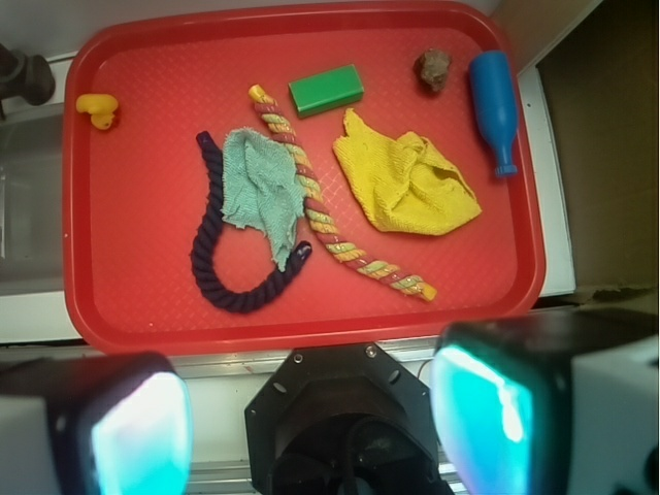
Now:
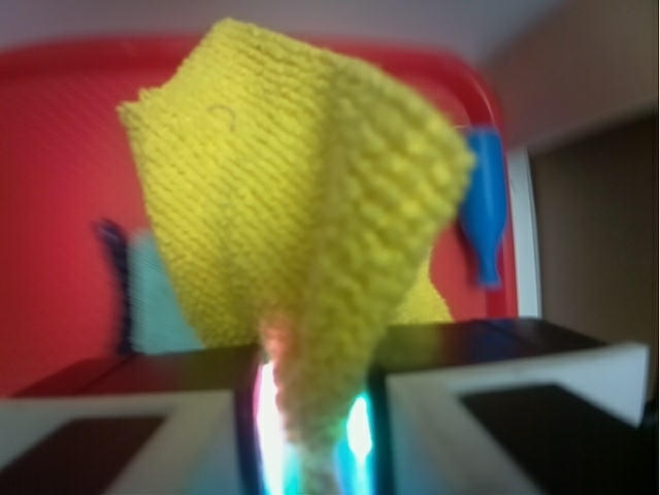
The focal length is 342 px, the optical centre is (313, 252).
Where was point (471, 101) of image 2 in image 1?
[481, 37]
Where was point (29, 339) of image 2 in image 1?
[148, 221]
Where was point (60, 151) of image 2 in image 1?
[174, 91]
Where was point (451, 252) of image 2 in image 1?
[473, 154]
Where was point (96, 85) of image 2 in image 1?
[198, 46]
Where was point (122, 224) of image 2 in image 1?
[214, 135]
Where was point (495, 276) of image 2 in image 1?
[512, 167]
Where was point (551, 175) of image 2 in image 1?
[555, 86]
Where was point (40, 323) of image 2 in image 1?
[158, 209]
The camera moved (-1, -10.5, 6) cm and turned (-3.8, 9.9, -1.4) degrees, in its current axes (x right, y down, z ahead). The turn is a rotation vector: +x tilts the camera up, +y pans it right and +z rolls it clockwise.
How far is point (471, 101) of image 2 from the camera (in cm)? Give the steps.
In image 1: (481, 37)
Lens distortion: too large to triangulate
Estimated depth ≈ 25.3 cm
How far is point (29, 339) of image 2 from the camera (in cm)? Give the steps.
In image 1: (148, 221)
Lens distortion: too large to triangulate
Estimated depth ≈ 20.2 cm
